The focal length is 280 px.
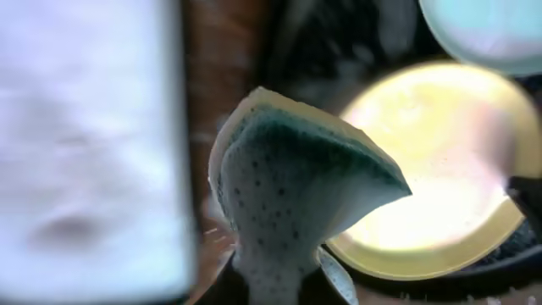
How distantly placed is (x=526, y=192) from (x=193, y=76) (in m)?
0.281

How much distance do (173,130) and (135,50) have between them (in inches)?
2.15

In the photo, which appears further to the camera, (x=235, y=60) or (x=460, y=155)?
(x=460, y=155)

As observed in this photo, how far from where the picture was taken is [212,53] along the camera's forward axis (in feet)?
0.672

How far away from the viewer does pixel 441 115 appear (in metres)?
0.221

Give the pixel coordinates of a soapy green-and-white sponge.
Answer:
[296, 182]

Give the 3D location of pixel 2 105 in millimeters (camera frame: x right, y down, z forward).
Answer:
(-181, -32, 183)

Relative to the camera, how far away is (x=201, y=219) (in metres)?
0.214

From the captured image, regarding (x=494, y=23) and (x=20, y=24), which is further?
(x=494, y=23)

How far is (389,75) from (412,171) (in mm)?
85

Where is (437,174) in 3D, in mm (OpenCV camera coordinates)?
(142, 19, 236)

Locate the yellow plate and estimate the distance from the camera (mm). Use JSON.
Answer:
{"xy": [440, 186], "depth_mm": 240}

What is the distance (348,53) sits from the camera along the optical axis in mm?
205

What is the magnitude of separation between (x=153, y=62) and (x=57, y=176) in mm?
114

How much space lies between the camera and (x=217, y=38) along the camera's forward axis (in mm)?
202

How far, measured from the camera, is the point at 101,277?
0.219 metres

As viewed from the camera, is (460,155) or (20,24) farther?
(460,155)

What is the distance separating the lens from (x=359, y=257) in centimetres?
25.9

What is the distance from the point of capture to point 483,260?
26.4 cm
